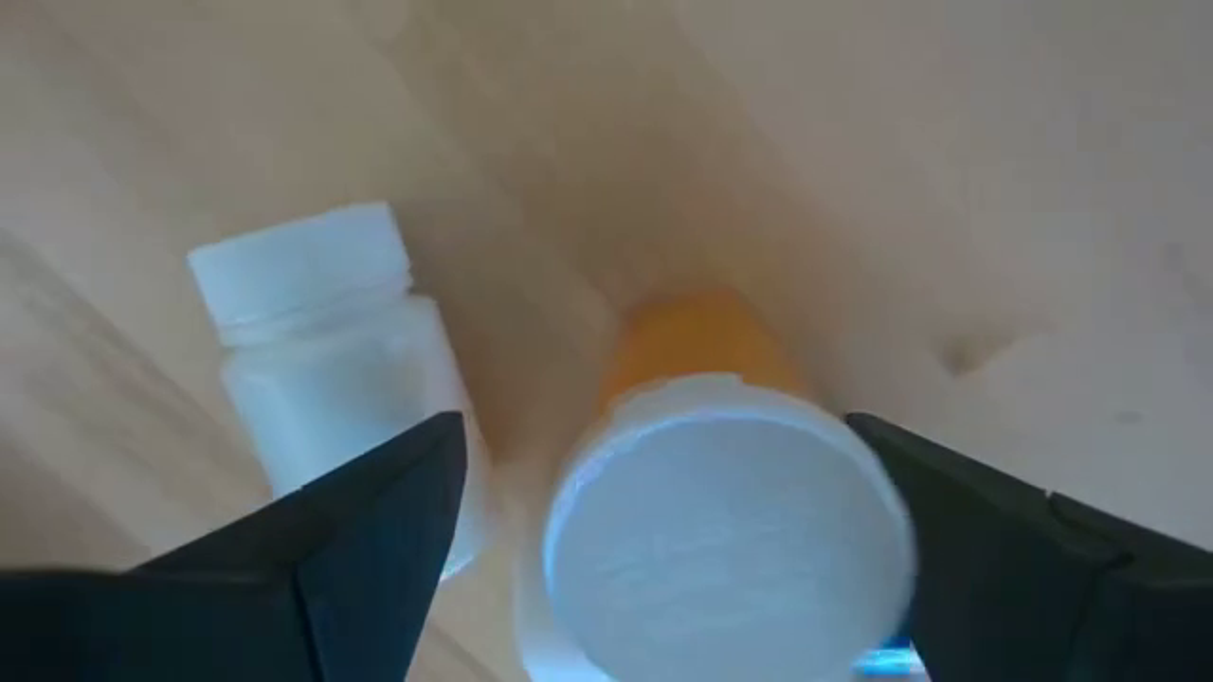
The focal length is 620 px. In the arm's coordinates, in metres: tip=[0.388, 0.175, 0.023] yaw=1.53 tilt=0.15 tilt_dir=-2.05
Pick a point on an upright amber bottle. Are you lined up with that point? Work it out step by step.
Upright amber bottle: pixel (713, 493)
Spot straight below the gripper: (666, 445)
Error right in the image ≈ 0.007 m
Error up in the image ≈ 0.012 m, after correcting for the viewing angle (in raw pixels, the point is below the landing spot)
Image right, in the arm's axes = (cos(yaw), sin(yaw)) = (cos(1.53), sin(1.53)) = (0.041, 0.999)
Image up, in the arm's axes = (-sin(yaw), cos(yaw)) = (-0.999, 0.041)
Move = error right × image right + error up × image up = 0.007 × (0.041, 0.999) + 0.012 × (-0.999, 0.041) = (-0.012, 0.007) m
New position = tip + move = (0.388, 0.175) + (-0.012, 0.007) = (0.376, 0.182) m
Length of the move = √((-0.012)² + 0.007²) = 0.014 m
Lined up (within 0.02 m)? 0.014 < 0.02, so yes
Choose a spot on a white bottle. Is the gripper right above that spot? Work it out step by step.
White bottle: pixel (334, 370)
Spot straight below the gripper: (666, 445)
Error right in the image ≈ -0.057 m
Error up in the image ≈ 0.015 m
Image right, in the arm's axes = (cos(yaw), sin(yaw)) = (cos(1.53), sin(1.53)) = (0.041, 0.999)
Image up, in the arm's axes = (-sin(yaw), cos(yaw)) = (-0.999, 0.041)
Move = error right × image right + error up × image up = -0.057 × (0.041, 0.999) + 0.015 × (-0.999, 0.041) = (-0.017, -0.056) m
New position = tip + move = (0.388, 0.175) + (-0.017, -0.056) = (0.371, 0.119) m
Length of the move = √((-0.017)² + (-0.056)²) = 0.059 m
Lined up (within 0.02 m)? 0.059 ≥ 0.02, so no
